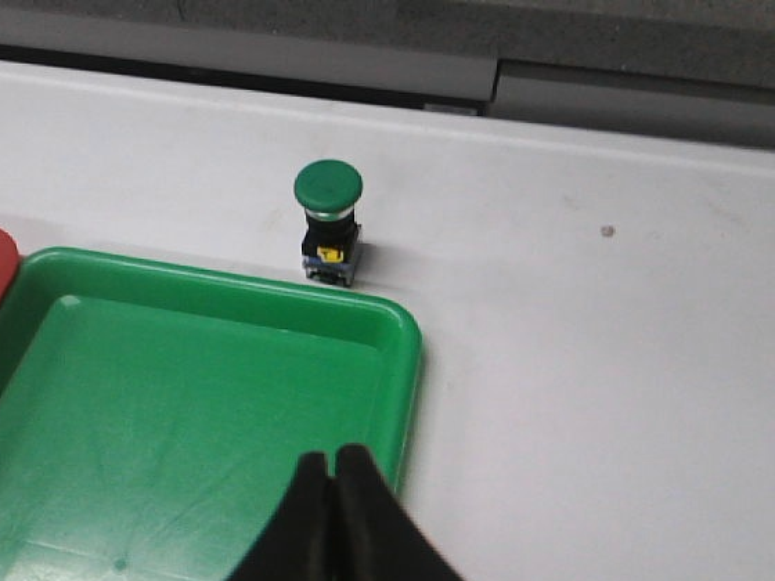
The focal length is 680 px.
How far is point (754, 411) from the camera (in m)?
0.374
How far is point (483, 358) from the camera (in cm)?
39.7
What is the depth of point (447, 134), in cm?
49.7
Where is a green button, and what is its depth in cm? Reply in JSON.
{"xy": [330, 183], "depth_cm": 37.3}
